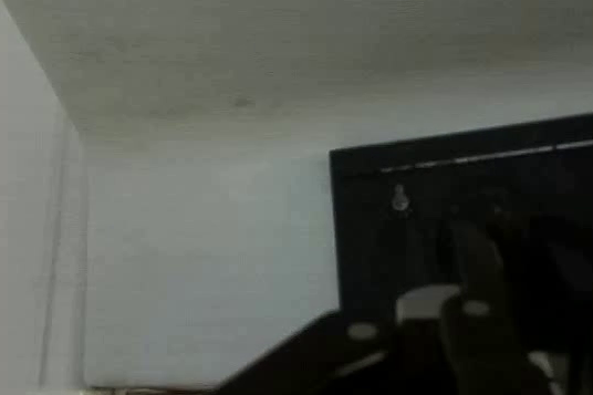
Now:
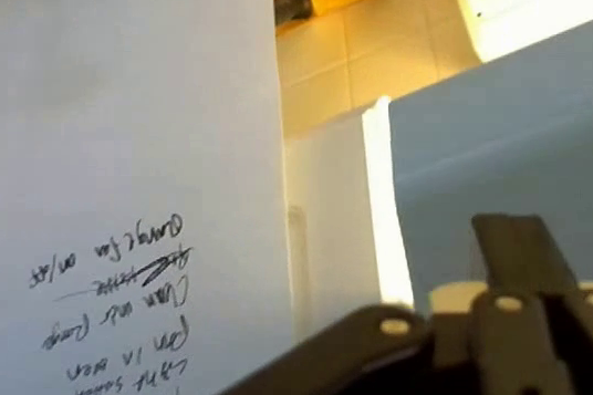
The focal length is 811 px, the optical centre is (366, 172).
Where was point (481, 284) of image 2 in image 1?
on the gripper
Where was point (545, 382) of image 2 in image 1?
on the gripper
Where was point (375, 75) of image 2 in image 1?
out of view
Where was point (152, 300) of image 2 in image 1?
out of view
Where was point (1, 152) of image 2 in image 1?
out of view
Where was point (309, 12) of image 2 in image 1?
out of view
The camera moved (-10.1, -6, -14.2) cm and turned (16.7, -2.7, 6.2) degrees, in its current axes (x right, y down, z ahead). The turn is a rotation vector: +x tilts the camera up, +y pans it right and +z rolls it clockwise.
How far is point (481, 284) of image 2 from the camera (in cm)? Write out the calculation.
Same point in image 1: it moves with the camera, so can't triangulate
Depth ≈ 14.5 cm
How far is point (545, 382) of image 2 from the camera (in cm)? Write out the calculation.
Same point in image 1: it moves with the camera, so can't triangulate
Depth ≈ 10.0 cm
